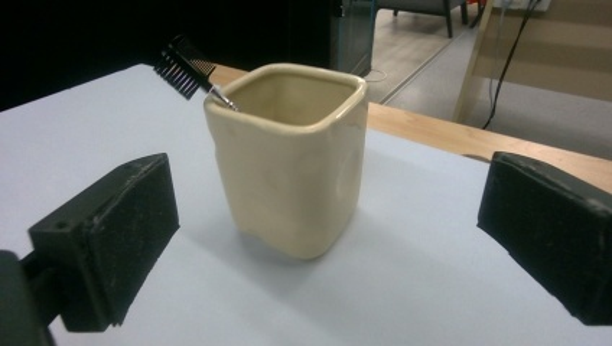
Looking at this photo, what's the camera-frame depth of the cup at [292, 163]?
Looks like 6.4 inches.

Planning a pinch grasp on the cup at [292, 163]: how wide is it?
Something like 3.8 inches.

